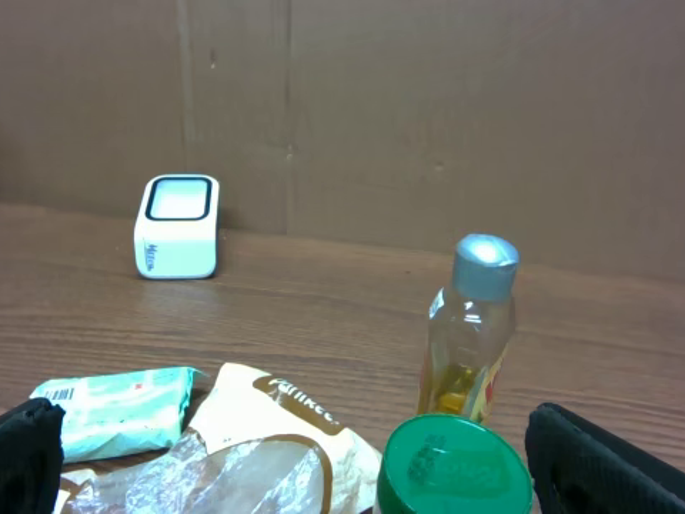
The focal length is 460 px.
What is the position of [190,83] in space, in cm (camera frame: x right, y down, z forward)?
(-19.7, -22.5, 58.3)

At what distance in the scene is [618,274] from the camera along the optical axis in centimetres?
58.9

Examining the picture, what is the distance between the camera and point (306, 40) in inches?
21.21

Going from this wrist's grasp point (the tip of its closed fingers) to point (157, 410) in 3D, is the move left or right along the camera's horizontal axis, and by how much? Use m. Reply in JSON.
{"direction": "left", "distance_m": 0.114}

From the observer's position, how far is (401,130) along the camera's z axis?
22.12 inches

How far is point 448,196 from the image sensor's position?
585mm

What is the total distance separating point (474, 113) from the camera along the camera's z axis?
0.541 metres

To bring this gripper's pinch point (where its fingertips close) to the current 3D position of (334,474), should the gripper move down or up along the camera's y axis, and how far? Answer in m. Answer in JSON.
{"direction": "down", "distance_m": 0.082}

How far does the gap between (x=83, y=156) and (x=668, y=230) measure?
77.2cm

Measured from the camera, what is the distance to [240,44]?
0.552 m

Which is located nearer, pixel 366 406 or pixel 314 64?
pixel 366 406

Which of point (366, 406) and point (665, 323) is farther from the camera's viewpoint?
point (665, 323)

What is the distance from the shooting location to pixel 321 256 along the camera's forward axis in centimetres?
59.2

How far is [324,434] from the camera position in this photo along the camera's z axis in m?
0.261

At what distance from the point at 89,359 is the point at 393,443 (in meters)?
0.287

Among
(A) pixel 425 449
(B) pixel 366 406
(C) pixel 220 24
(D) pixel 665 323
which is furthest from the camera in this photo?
(C) pixel 220 24

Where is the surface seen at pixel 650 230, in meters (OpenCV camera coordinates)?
(0.353, -0.031, 0.561)

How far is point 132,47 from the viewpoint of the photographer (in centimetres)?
57.7

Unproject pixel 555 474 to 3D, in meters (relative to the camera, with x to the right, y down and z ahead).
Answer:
(0.040, 0.041, 0.091)

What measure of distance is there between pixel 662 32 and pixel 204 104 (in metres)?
0.509

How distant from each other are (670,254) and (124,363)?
0.603 metres

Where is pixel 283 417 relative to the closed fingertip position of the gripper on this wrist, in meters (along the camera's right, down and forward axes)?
(-0.028, 0.061, 0.179)

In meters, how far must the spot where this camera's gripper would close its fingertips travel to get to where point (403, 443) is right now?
0.142

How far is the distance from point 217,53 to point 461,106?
30.2cm

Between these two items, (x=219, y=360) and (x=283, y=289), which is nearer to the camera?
(x=219, y=360)

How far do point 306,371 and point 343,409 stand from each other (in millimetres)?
51

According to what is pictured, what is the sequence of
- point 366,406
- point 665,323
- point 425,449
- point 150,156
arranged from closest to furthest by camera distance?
point 425,449 < point 366,406 < point 665,323 < point 150,156
